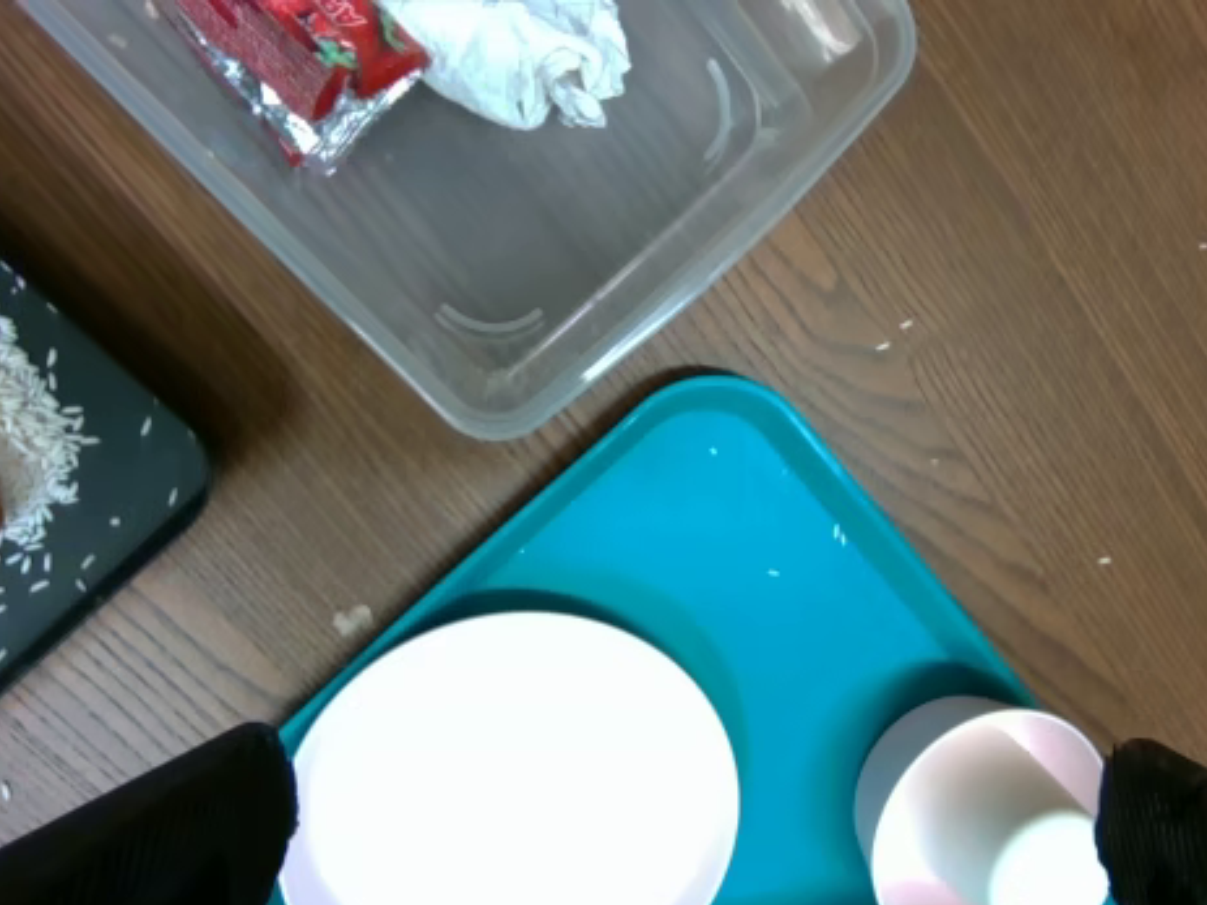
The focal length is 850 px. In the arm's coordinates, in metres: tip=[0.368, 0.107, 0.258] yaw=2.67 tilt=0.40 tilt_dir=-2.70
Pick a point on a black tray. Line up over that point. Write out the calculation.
Black tray: pixel (142, 470)
Going straight down, the gripper lands at: (533, 466)
Error right in the picture ~ -0.143 m
Error up in the picture ~ 0.003 m
Picture right, in the arm's axes = (cos(yaw), sin(yaw)) = (cos(2.67), sin(2.67)) = (-0.891, 0.454)
Picture up, in the arm's axes = (-sin(yaw), cos(yaw)) = (-0.454, -0.891)
Move = error right * picture right + error up * picture up = -0.143 * (-0.891, 0.454) + 0.003 * (-0.454, -0.891) = (0.126, -0.068) m
Target = tip + move = (0.368, 0.107) + (0.126, -0.068) = (0.494, 0.039) m
Length of the move = sqrt(0.126**2 + (-0.068)**2) = 0.143 m
Lined up before moving (within 0.02 m)? 0.143 >= 0.02, so no
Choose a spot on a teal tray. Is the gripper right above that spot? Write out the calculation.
Teal tray: pixel (705, 535)
Going straight down, the gripper lands at: (533, 466)
Error right in the picture ~ 0.072 m
Error up in the picture ~ -0.032 m
Picture right, in the arm's axes = (cos(yaw), sin(yaw)) = (cos(2.67), sin(2.67)) = (-0.891, 0.454)
Picture up, in the arm's axes = (-sin(yaw), cos(yaw)) = (-0.454, -0.891)
Move = error right * picture right + error up * picture up = 0.072 * (-0.891, 0.454) + (-0.032) * (-0.454, -0.891) = (-0.050, 0.061) m
Target = tip + move = (0.368, 0.107) + (-0.050, 0.061) = (0.318, 0.168) m
Length of the move = sqrt((-0.050)**2 + 0.061**2) = 0.079 m
Lined up (within 0.02 m)? 0.079 >= 0.02, so no
